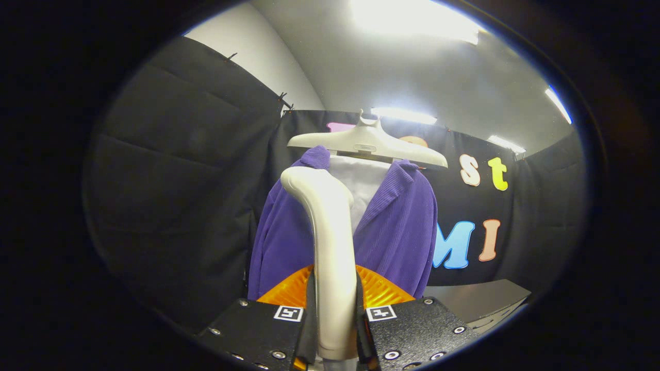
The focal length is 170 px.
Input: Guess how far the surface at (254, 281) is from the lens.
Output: Maybe 27.8 cm.
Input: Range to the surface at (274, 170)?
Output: About 94.2 cm from the camera.
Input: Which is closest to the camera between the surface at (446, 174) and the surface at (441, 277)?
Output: That would be the surface at (441, 277).
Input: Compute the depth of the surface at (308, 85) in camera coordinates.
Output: Looks like 237.8 cm.
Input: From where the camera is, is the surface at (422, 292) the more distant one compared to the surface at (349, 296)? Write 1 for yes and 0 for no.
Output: 1
